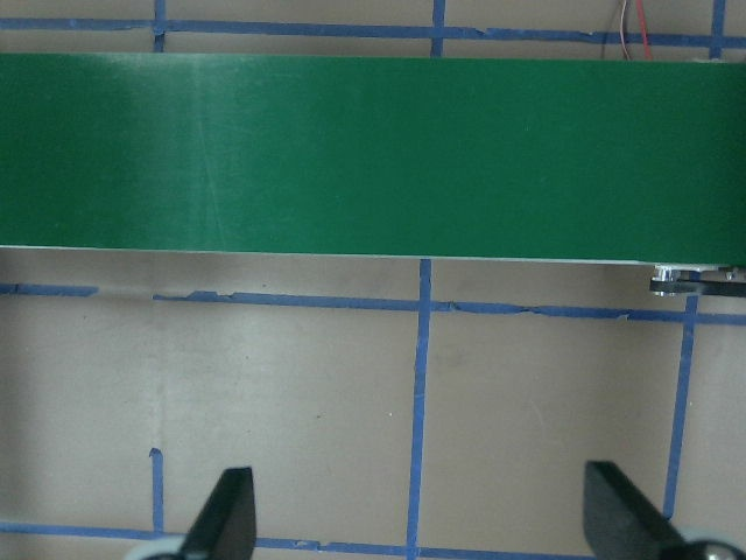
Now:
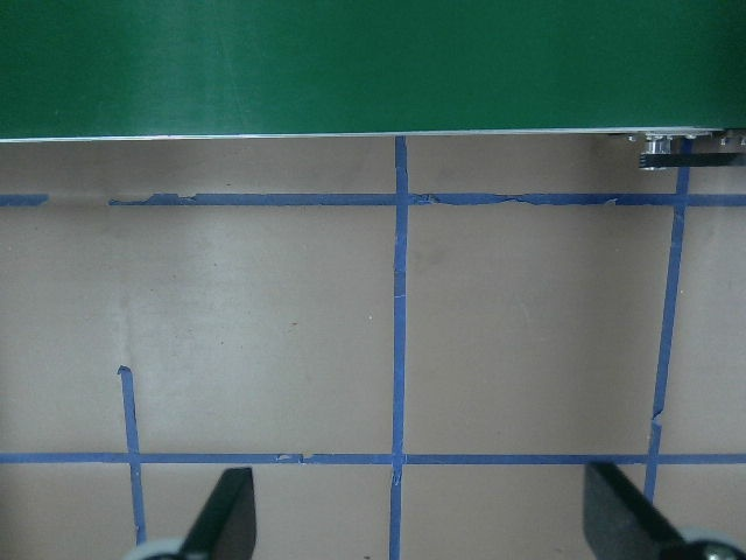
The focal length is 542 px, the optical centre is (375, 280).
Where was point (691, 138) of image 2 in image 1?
[700, 271]
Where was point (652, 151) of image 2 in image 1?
[662, 277]
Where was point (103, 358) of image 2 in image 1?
[136, 440]
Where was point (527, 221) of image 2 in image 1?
[543, 331]
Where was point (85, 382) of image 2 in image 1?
[118, 461]
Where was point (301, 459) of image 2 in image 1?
[318, 546]
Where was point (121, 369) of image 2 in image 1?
[153, 451]
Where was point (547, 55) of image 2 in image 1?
[564, 194]
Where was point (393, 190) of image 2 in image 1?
[417, 297]
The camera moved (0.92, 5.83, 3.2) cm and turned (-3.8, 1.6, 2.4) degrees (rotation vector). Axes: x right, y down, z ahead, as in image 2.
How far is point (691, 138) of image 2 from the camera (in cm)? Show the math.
In image 1: (700, 271)
Lens distortion: small
With the camera's turn undone = (700, 271) rotated by (3.8, -1.6, -2.4) degrees = (680, 222)
Shift in y = 222 - 138 = 84 px
Pixels from centre = 222 - 280 = -58 px
Depth = (focal length * move down - pixels from centre * move ahead) / shift = (542 * 5.83 - (-58) * 3.2) / 84 = (3159.86 - (-185.6)) / 84 = 3345.46 / 84 = 39.8 cm
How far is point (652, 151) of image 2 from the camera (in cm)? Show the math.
In image 1: (662, 277)
Lens distortion: small
With the camera's turn undone = (662, 277) rotated by (3.8, -1.6, -2.4) degrees = (643, 230)
Shift in y = 230 - 151 = 79 px
Pixels from centre = 230 - 280 = -50 px
Depth = (focal length * move down - pixels from centre * move ahead) / shift = (542 * 5.83 - (-50) * 3.2) / 79 = (3159.86 - (-160)) / 79 = 3319.86 / 79 = 42.0 cm
